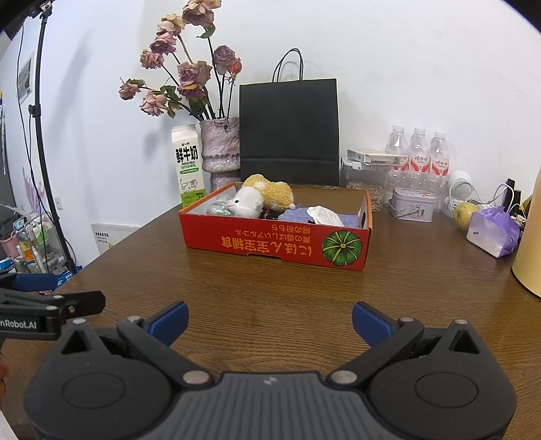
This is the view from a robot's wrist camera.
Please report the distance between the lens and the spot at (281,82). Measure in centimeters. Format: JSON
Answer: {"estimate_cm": 52.2}
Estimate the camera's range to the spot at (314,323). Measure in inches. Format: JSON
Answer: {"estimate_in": 11.0}
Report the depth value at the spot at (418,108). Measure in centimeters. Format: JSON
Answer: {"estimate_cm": 52.5}
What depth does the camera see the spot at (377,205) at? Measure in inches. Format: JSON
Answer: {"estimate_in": 22.9}
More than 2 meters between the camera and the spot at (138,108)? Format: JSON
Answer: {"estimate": false}
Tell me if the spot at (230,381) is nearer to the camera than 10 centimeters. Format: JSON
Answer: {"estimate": true}
